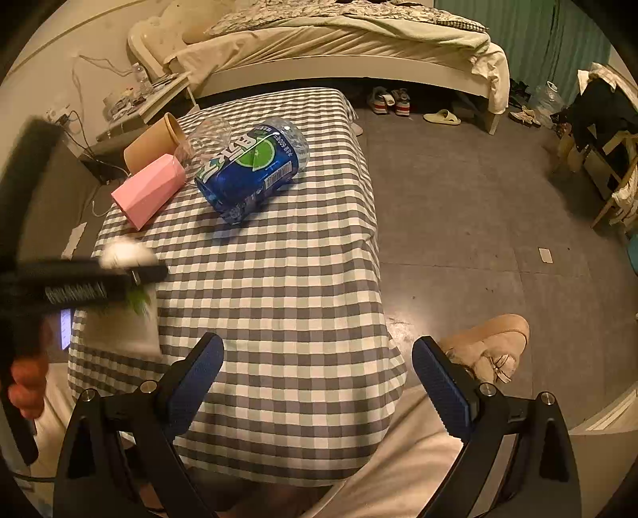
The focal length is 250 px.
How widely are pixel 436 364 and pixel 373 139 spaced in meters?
1.214

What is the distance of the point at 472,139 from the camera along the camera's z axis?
1065mm

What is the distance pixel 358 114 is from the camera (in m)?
1.196

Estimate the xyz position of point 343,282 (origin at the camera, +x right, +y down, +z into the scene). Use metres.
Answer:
(0.020, 0.012, 0.200)

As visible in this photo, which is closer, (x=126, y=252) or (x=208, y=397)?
(x=126, y=252)

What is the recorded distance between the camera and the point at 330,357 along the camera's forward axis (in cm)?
17.6

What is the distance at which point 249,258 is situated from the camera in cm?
22.3

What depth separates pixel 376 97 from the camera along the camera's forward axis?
114.7cm

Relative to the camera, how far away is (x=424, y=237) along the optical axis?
79.8cm

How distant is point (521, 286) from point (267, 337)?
92.1cm

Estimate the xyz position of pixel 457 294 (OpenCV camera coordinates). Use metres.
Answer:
(0.442, 0.086, 0.695)

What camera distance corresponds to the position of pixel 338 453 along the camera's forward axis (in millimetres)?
141

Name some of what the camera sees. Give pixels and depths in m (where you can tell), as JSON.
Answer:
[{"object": "white cup", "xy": [127, 254], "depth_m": 0.134}, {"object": "pink cup", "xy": [149, 189], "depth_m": 0.232}, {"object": "tan shoe", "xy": [487, 351]}, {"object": "blue-labelled plastic bottle", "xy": [251, 167], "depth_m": 0.203}, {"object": "clear glass", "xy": [207, 137]}, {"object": "table", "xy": [279, 279], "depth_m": 0.210}]

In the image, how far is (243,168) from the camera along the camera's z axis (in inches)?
7.85

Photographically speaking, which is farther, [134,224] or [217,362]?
[134,224]

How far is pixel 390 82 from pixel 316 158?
1372 millimetres

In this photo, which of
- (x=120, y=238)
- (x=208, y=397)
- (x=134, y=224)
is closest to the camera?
(x=208, y=397)

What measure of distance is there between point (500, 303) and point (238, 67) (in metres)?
1.617
